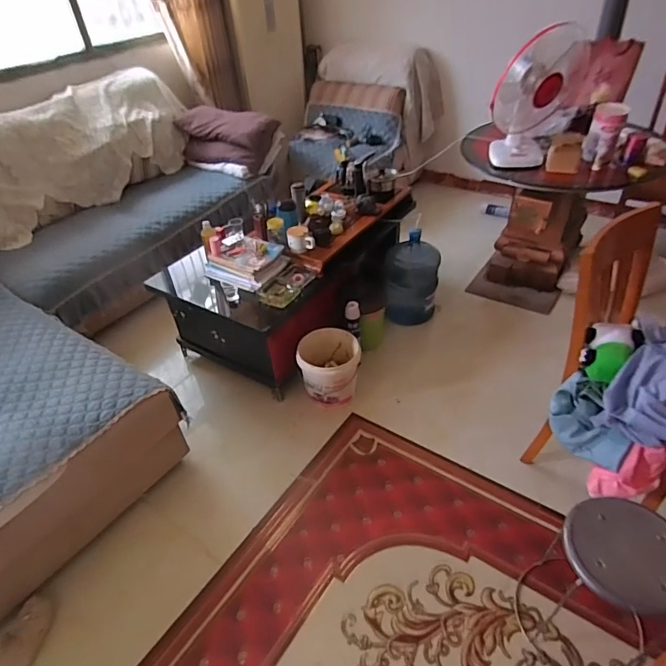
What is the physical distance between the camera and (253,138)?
8.969ft

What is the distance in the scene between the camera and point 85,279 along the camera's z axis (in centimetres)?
226.2

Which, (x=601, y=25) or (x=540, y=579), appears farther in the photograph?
(x=601, y=25)

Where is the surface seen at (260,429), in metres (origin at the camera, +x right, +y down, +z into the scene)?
(-0.310, 0.422, 1.904)

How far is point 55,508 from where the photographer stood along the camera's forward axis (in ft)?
4.360

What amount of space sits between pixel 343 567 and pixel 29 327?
5.148 ft

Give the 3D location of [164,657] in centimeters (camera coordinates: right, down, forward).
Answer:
(-47.9, 92.7, 121.0)

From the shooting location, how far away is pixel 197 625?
4.159 feet

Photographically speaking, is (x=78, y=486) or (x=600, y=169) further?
(x=600, y=169)

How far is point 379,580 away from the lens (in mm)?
1378

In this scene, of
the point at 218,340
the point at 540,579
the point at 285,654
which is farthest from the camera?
the point at 218,340

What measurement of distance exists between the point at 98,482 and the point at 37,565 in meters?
0.285

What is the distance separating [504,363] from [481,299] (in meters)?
0.491

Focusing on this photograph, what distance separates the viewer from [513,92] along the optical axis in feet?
6.108

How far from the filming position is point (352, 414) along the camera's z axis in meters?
1.908

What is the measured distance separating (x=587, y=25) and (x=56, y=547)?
10.108ft

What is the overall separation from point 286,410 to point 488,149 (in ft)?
4.851

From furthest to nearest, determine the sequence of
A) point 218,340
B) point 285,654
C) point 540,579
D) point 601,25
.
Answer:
1. point 601,25
2. point 218,340
3. point 540,579
4. point 285,654

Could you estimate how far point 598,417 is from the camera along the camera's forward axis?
1.241m

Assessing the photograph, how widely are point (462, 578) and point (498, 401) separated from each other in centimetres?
76.2

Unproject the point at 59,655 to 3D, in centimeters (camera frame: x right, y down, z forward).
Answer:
(-83.8, 99.0, 129.5)

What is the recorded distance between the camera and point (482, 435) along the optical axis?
5.780 feet

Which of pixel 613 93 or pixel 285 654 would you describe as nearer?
pixel 285 654
